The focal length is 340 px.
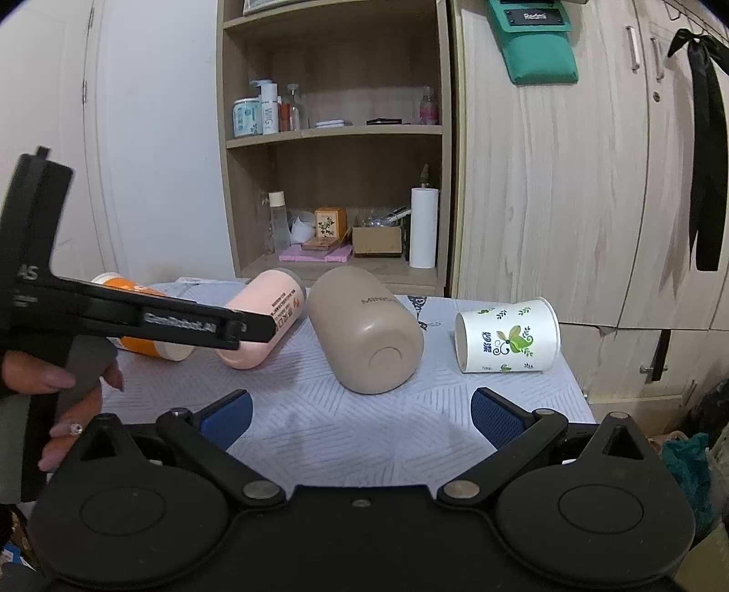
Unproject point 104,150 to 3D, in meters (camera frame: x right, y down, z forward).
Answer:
(-1.104, -0.700, 1.004)

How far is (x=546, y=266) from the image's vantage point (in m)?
0.577

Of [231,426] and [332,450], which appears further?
[332,450]

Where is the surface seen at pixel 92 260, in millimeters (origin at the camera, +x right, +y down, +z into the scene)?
(-1143, -230, 1085)

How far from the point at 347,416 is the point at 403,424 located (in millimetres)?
42

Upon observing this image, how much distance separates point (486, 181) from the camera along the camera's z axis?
1.751ft

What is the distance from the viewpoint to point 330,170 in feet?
2.940

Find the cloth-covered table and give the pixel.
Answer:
[319,424]

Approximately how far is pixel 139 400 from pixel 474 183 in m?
0.580

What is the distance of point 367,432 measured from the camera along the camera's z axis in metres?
0.232

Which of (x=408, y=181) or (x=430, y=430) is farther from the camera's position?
(x=408, y=181)

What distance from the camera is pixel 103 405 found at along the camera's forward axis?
237 mm

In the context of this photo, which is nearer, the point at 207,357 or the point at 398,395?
the point at 398,395

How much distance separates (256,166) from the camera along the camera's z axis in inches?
31.13

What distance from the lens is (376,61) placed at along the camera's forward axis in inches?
28.55

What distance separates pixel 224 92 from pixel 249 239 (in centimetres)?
37.9

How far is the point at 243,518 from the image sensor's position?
0.048 m

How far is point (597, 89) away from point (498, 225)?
0.346 meters
